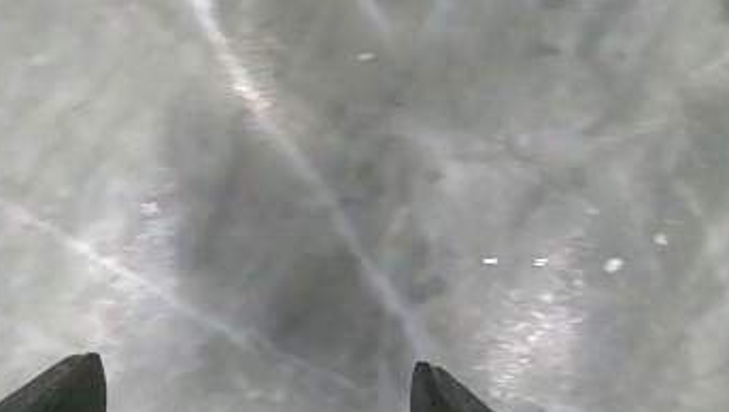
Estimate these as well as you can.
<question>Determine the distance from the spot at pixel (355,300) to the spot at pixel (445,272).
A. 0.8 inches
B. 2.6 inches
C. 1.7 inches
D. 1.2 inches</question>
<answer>A</answer>
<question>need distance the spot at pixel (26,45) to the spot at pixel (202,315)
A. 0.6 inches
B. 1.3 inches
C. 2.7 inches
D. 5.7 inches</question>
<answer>C</answer>
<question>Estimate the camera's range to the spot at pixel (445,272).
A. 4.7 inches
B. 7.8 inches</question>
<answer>B</answer>
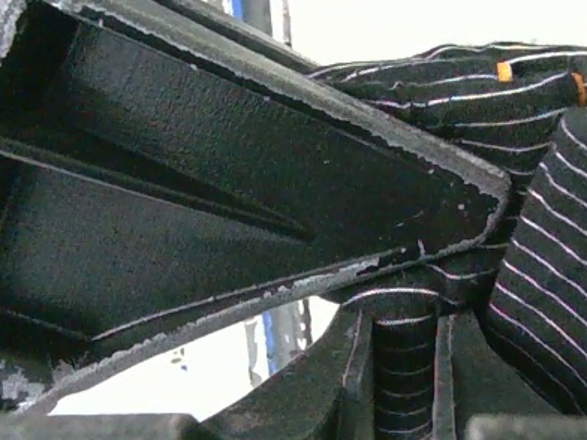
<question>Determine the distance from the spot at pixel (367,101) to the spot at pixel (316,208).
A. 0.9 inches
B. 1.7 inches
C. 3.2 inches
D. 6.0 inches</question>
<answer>A</answer>
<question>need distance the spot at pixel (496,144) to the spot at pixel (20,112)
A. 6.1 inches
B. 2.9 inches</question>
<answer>B</answer>
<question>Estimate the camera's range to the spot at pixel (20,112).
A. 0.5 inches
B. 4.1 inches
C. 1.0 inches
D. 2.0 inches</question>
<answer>B</answer>
